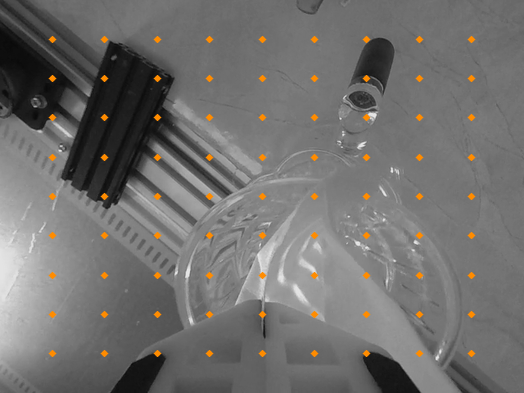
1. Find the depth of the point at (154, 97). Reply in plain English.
That's 11.3 inches.
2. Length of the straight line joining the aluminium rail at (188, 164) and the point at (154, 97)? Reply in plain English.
About 2.7 inches apart.
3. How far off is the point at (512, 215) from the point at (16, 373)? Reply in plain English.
They're about 27.1 inches apart.
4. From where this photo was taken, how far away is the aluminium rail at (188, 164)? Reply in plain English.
About 12.6 inches from the camera.
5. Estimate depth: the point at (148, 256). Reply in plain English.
Approximately 14.5 inches.
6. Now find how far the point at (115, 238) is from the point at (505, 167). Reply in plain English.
About 15.3 inches, straight-line.
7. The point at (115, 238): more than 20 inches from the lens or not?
nope
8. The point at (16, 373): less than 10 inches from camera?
nope
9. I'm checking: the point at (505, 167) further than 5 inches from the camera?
yep
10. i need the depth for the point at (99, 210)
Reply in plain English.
Estimated at 14.3 inches.
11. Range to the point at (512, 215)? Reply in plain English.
It's roughly 10.5 inches from the lens.
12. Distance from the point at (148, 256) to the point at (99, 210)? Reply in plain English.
About 3.0 inches apart.
